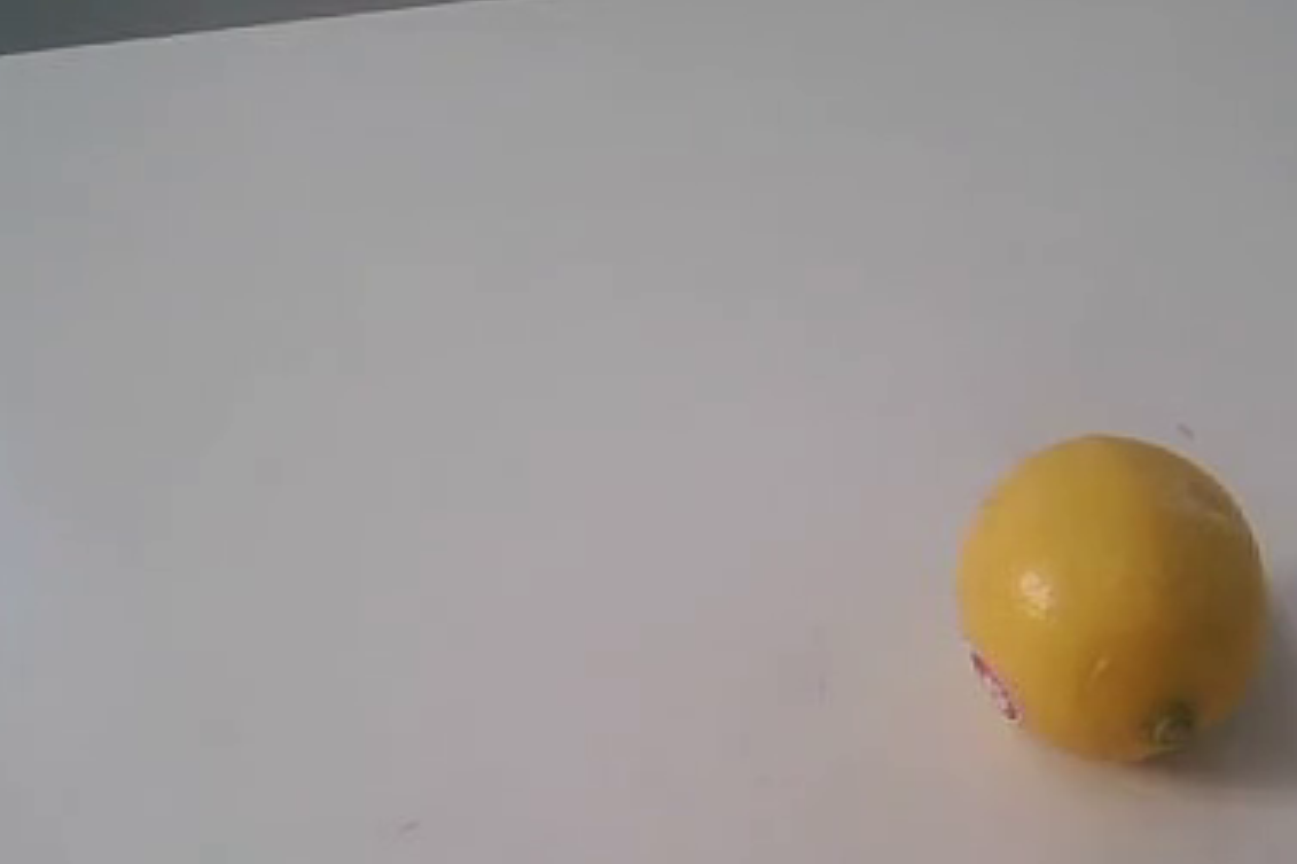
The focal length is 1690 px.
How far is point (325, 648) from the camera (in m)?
0.37
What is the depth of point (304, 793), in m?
0.33
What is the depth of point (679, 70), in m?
0.60
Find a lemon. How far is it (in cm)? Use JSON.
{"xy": [1116, 607], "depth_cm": 28.8}
